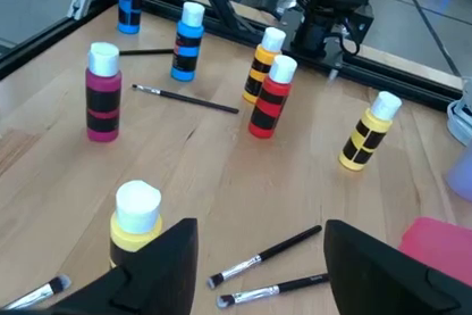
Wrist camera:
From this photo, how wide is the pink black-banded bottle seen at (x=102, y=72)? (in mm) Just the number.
32

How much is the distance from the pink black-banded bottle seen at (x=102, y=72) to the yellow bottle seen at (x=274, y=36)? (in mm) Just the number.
224

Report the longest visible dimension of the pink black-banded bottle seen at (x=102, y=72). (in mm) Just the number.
101

